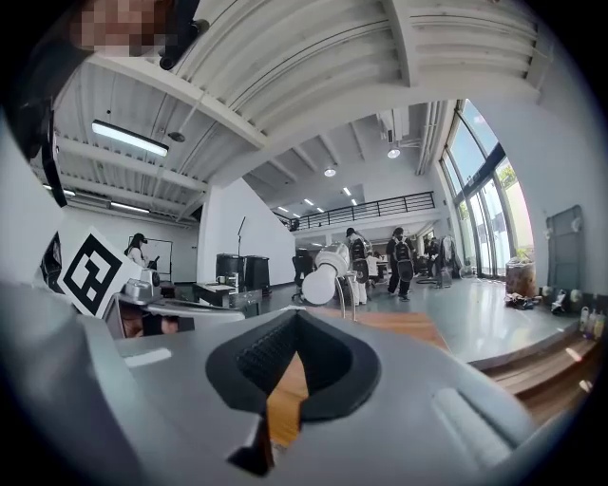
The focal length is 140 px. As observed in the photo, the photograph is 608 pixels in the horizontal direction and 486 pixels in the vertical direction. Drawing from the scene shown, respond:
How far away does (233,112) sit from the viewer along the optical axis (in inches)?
51.53

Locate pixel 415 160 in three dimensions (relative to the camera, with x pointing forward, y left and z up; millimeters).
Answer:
(5399, -5607, 3873)

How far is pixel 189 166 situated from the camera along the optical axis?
2.159 metres

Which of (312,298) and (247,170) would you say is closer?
(312,298)

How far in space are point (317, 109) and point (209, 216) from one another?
8.131ft

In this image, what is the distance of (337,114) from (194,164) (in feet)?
8.397

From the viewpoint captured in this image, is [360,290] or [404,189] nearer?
[360,290]

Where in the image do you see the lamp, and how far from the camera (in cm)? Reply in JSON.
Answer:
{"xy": [328, 271], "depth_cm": 21.9}

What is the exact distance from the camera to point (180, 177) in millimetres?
2329

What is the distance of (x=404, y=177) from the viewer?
5758mm

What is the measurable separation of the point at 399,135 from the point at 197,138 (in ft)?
19.947

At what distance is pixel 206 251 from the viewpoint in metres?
2.339

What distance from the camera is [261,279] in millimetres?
3643

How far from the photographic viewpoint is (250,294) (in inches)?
58.85

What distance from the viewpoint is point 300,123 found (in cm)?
146.1

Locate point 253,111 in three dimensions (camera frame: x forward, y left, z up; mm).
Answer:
(1369, 590, 1583)

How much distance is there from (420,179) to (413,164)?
0.837 m

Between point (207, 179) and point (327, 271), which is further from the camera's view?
point (207, 179)
